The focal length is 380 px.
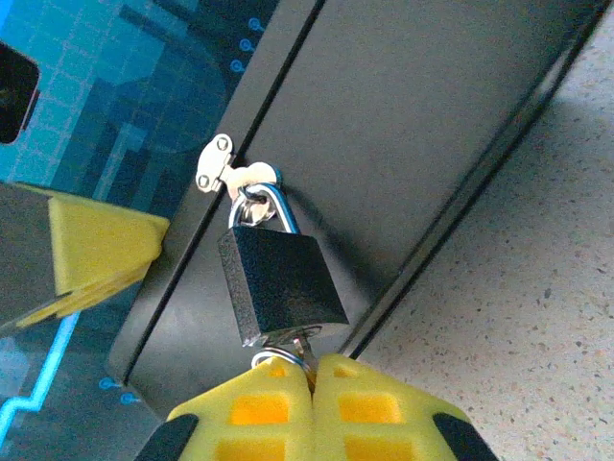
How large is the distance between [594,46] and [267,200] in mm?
238

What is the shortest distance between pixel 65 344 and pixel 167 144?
0.331 meters

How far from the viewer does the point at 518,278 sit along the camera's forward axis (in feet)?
0.710

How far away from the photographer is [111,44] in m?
0.517

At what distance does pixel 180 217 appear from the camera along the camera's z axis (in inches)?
5.98

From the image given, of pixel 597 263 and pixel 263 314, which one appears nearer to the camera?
pixel 263 314

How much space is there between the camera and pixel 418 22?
4.44 inches

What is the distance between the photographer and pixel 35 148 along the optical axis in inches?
19.62

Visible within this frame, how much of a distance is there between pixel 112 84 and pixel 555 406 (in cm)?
60.2

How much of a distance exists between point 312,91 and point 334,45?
0.016m

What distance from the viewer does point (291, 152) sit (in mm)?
132

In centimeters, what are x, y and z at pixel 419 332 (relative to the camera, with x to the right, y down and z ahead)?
(7.8, 6.9, 26.3)

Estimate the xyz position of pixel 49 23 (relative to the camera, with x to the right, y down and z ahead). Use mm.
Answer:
(-337, -275, 485)

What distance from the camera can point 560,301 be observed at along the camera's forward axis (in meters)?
0.193

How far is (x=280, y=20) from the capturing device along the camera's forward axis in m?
0.133

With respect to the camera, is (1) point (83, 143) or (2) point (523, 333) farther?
(1) point (83, 143)

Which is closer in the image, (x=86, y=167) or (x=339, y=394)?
(x=339, y=394)
